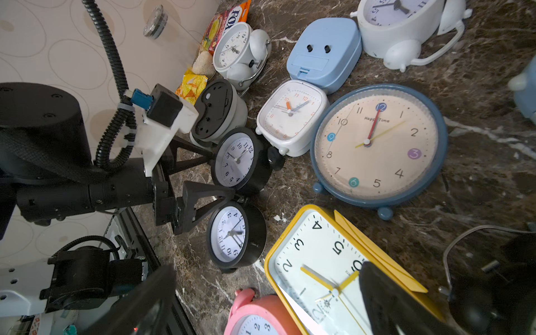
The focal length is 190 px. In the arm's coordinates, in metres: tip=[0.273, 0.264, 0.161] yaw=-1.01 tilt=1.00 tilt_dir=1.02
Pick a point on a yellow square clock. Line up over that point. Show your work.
Yellow square clock: pixel (324, 269)
Spot straight below the gripper: (336, 261)
Offset right in the picture ≈ -0.013 m
Offset up in the picture ≈ -0.007 m
Picture right, in the arm's axes = (cos(yaw), sin(yaw)) = (cos(-1.01), sin(-1.01)) = (0.532, -0.847)
Picture up, in the arm's axes = (-sin(yaw), cos(yaw)) = (0.847, 0.532)
Move = offset right × picture right + offset up × picture up = -0.013 × (0.532, -0.847) + (-0.007) × (0.847, 0.532) = (-0.013, 0.007) m
Target = tip + move = (0.273, 0.264) + (-0.013, 0.007) = (0.260, 0.271) m
Distance to move = √((-0.013)² + 0.007²) = 0.015 m
Lined up to begin with (within 0.02 m)? 0.015 < 0.02, so yes
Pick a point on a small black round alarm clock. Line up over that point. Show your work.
Small black round alarm clock: pixel (236, 161)
Spot straight below the gripper: (336, 261)
Offset right in the picture ≈ -0.141 m
Offset up in the picture ≈ 0.133 m
Picture right, in the arm's axes = (cos(yaw), sin(yaw)) = (cos(-1.01), sin(-1.01)) = (0.532, -0.847)
Picture up, in the arm's axes = (-sin(yaw), cos(yaw)) = (0.847, 0.532)
Move = offset right × picture right + offset up × picture up = -0.141 × (0.532, -0.847) + 0.133 × (0.847, 0.532) = (0.038, 0.190) m
Target = tip + move = (0.273, 0.264) + (0.038, 0.190) = (0.311, 0.454) m
Distance to move = √(0.038² + 0.190²) = 0.194 m
Lined up to begin with (within 0.02 m)? 0.194 ≥ 0.02, so no
